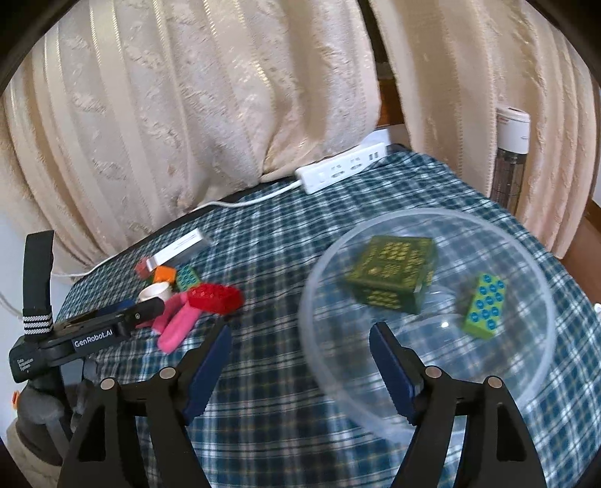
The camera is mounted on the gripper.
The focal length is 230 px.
Query: What's the straight distance from the point at 281,95 over to the point at 277,190?
a. 57 centimeters
b. 33 centimeters
c. 19 centimeters
Result: c.
Query: Estimate the true distance between the point at 143,250 and the point at 444,145.
a. 46 centimeters
b. 74 centimeters
c. 119 centimeters
Result: b.
Query: How far is the point at 281,95 from where the picture was taken?
a. 8 centimeters
b. 4 centimeters
c. 35 centimeters
d. 17 centimeters
Result: c.
Query: What distance is there between the point at 187,195 and the point at 251,125?
a. 10 centimeters
b. 48 centimeters
c. 22 centimeters
d. 104 centimeters
Result: c.
Query: How far away from the viewer does the point at 187,195 sit?
a. 46 centimeters
b. 87 centimeters
Result: a.
